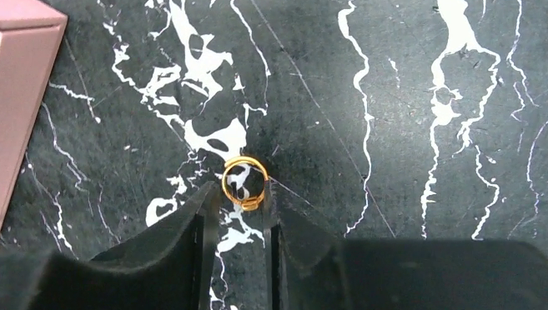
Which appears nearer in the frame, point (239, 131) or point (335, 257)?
point (335, 257)

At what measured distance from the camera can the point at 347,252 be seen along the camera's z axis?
36mm

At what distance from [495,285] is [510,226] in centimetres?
15.6

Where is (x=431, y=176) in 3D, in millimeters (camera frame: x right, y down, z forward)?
(67, 9, 157)

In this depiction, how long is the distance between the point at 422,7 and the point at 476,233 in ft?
0.333

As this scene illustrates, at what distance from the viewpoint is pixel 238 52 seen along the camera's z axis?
0.143 meters

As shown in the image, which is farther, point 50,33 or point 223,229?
point 223,229

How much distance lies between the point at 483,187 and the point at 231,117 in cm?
11.1

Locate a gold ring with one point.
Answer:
(243, 184)

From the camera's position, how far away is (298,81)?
14.6 cm

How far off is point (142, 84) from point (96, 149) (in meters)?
0.041

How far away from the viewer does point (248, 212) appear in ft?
0.563

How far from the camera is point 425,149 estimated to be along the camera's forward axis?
152 millimetres

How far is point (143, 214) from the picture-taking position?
6.99 inches

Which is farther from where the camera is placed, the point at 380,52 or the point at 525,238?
the point at 525,238

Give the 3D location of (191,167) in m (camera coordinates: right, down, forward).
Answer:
(-0.038, 0.006, 0.165)

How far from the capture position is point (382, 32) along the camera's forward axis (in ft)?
0.447

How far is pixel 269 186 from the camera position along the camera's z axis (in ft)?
0.492
